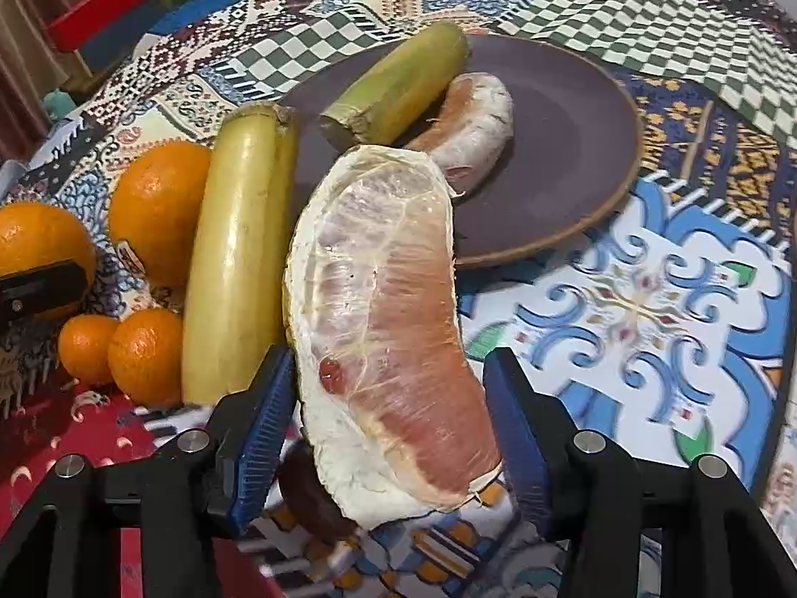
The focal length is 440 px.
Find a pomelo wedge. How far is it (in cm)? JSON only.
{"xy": [393, 403], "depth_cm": 10.2}
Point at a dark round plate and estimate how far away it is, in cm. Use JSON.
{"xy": [569, 162], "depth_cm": 17.2}
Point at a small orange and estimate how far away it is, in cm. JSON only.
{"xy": [143, 353], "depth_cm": 12.6}
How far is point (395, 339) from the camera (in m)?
0.111
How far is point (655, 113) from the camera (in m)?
0.202
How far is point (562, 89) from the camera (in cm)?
20.6
